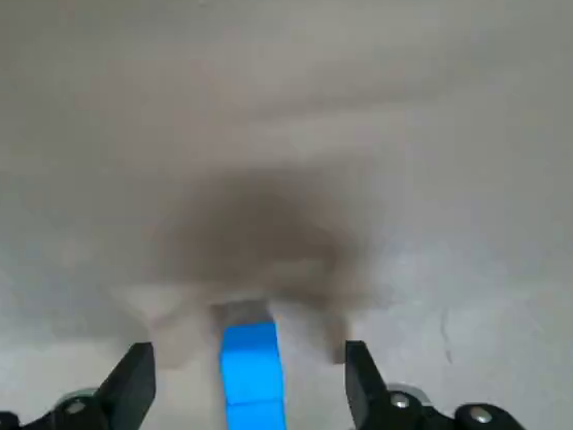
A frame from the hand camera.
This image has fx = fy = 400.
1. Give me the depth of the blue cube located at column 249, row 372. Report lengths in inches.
5.4 inches
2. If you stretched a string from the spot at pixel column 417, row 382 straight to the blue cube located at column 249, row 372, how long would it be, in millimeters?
72 millimeters
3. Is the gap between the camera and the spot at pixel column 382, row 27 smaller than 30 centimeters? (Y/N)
Y
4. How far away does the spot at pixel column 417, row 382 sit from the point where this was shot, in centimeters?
16.3 centimeters
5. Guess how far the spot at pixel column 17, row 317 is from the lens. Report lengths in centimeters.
14.7 centimeters
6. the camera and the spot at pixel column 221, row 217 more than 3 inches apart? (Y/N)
Y
